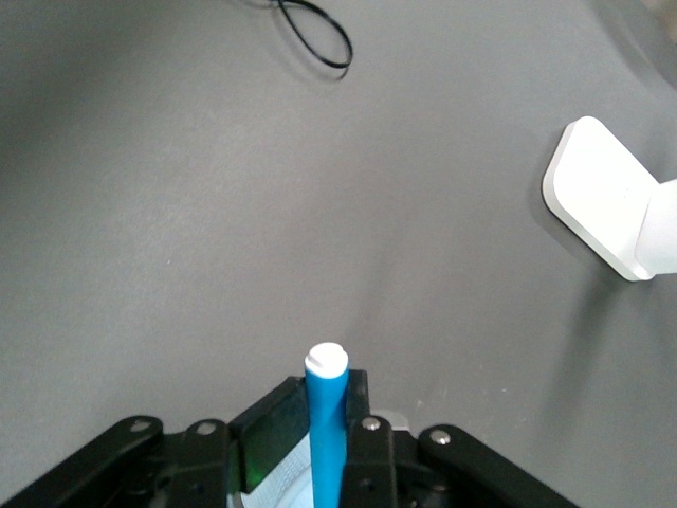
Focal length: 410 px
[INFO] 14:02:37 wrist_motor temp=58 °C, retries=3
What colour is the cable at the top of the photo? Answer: The cable is black.
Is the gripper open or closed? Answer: The gripper is closed around an object.
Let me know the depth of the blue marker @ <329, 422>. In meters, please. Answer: 0.150
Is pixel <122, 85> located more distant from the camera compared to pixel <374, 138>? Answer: no
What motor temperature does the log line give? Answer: 58 °C
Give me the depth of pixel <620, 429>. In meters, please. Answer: 0.404
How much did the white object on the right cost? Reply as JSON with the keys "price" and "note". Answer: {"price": null, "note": "The price can't be told from the photo."}
